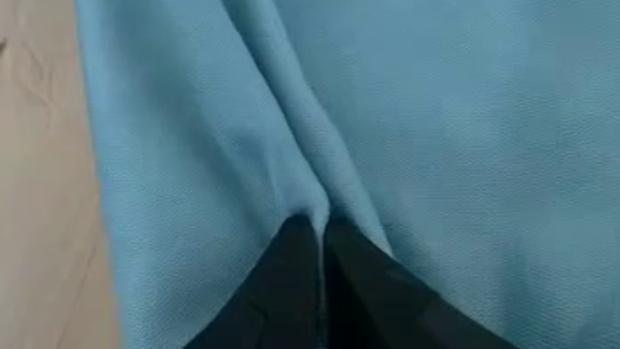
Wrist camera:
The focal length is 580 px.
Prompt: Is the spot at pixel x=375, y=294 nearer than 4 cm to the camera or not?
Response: No.

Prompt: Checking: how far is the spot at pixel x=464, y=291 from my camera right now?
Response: About 10.4 cm.

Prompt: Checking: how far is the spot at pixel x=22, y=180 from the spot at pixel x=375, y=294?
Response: About 8.5 cm.

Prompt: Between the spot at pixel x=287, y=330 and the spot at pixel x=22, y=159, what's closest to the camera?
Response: The spot at pixel x=287, y=330.

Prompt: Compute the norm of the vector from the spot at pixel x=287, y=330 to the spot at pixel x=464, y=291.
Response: About 4.9 cm.

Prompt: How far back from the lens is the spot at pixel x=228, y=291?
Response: About 11.1 cm.

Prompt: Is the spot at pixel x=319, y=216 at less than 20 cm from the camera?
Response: Yes.

